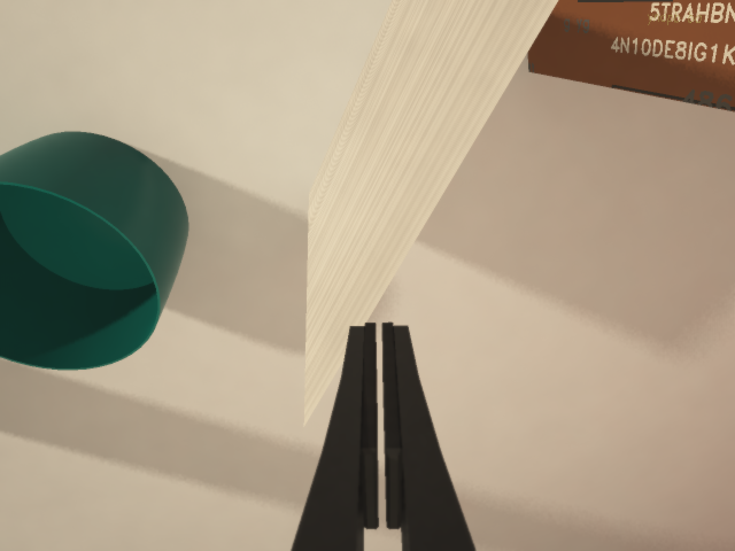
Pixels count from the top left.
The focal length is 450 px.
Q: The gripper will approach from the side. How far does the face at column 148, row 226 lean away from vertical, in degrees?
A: 1
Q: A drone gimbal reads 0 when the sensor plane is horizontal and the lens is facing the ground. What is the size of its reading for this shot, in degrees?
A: 35
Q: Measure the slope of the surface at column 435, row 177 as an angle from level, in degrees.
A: 90
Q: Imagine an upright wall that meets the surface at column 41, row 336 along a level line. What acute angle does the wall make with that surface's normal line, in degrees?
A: 89
